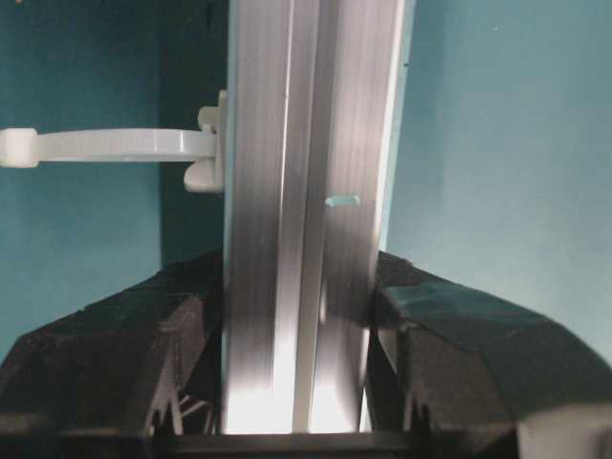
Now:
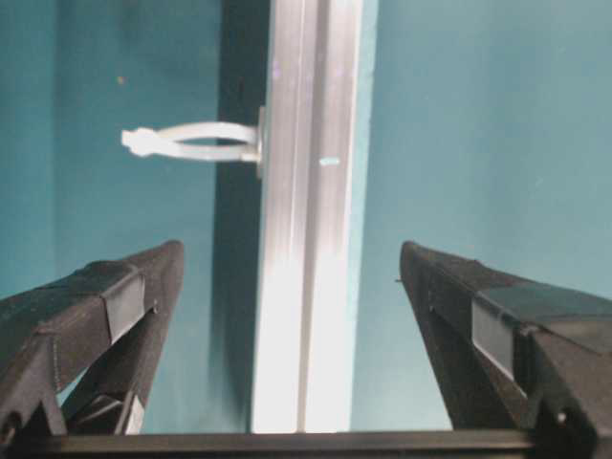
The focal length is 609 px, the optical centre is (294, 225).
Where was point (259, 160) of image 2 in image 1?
[219, 187]
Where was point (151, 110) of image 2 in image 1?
[61, 56]
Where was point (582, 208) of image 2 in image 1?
out of view
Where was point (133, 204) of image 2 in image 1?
[47, 197]
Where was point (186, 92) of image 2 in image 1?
[114, 26]
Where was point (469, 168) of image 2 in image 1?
[547, 148]
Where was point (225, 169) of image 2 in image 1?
hidden
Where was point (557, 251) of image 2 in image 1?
out of view
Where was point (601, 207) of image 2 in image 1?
out of view
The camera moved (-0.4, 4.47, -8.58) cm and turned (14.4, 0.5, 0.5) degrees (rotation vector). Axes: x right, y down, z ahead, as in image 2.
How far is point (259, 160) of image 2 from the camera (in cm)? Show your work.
In image 1: (219, 187)
Lens distortion: small
Without the rotation = (219, 187) rotated by (-14.4, -0.5, -0.5) degrees = (213, 342)
Parallax in y = 342 - 160 = 182 px
Pixels from centre = 342 - 225 = 117 px
Depth = (focal length * move down - pixels from centre * move ahead) / parallax = (609 * 4.47 - 117 * (-8.58)) / 182 = (2722.23 - (-1003.86)) / 182 = 3726.09 / 182 = 20.5 cm
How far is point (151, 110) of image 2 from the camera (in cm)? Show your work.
In image 1: (61, 56)
Lens distortion: small
Without the rotation = (61, 56) rotated by (-14.4, -0.5, -0.5) degrees = (63, 215)
Parallax in y = 215 - 110 = 105 px
Pixels from centre = 215 - 225 = -10 px
Depth = (focal length * move down - pixels from centre * move ahead) / parallax = (609 * 4.47 - (-10) * (-8.58)) / 105 = (2722.23 - 85.8) / 105 = 2636.43 / 105 = 25.1 cm
